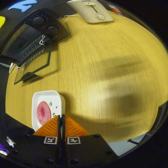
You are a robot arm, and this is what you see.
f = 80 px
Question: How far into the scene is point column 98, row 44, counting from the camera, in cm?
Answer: ~19.0 cm

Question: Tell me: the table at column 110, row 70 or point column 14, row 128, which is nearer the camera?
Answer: the table at column 110, row 70

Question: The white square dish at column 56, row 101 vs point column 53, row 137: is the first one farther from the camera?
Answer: yes

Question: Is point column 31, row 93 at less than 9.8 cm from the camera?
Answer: no

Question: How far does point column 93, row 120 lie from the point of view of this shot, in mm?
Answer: ~153 mm

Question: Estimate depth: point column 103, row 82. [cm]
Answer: ~16.7 cm

